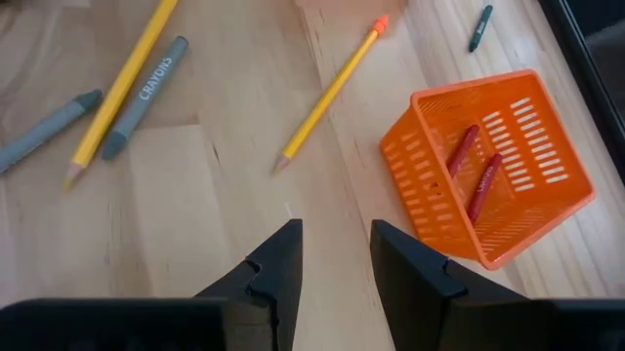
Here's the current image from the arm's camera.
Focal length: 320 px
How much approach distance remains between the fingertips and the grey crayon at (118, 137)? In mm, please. 66 mm.
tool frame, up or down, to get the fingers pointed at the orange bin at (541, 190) Down.
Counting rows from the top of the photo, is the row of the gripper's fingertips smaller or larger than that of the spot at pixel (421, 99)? Larger.
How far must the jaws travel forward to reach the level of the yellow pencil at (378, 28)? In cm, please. 20.2 cm.
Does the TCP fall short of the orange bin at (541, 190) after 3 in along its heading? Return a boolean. True
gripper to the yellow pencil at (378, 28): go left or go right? Right.
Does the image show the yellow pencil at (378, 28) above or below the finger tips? Above.
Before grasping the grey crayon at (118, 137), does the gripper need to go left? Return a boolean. True
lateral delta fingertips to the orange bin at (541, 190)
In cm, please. 18.7 cm to the right.
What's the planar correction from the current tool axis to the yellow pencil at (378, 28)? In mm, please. 46 mm to the right and 80 mm up.
